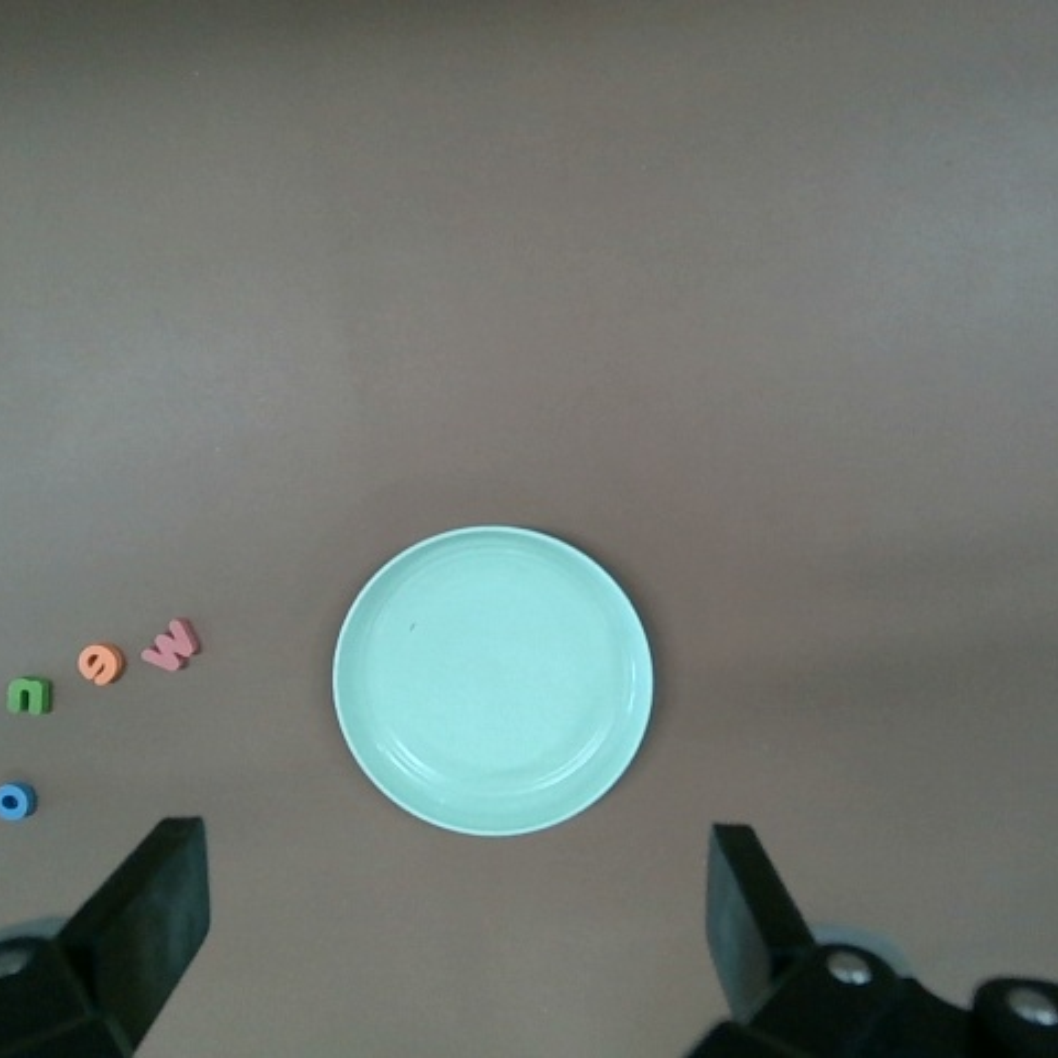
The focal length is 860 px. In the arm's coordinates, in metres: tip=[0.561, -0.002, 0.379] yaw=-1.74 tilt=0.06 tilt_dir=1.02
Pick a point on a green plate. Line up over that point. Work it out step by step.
Green plate: at (490, 682)
Going straight down, the gripper lands at: (529, 570)
Error right in the picture ≈ -0.026 m
Error up in the picture ≈ -0.073 m
Picture right, in the arm's axes = (cos(yaw), sin(yaw)) = (cos(-1.74), sin(-1.74)) = (-0.168, -0.986)
Picture up, in the arm's axes = (-sin(yaw), cos(yaw)) = (0.986, -0.168)
Move = error right × picture right + error up × picture up = -0.026 × (-0.168, -0.986) + (-0.073) × (0.986, -0.168) = (-0.068, 0.038) m
New position = tip + move = (0.561, -0.002) + (-0.068, 0.038) = (0.493, 0.036) m
Distance to move = √((-0.068)² + 0.038²) = 0.078 m
Lined up already (within 0.02 m)? 0.078 ≥ 0.02, so no
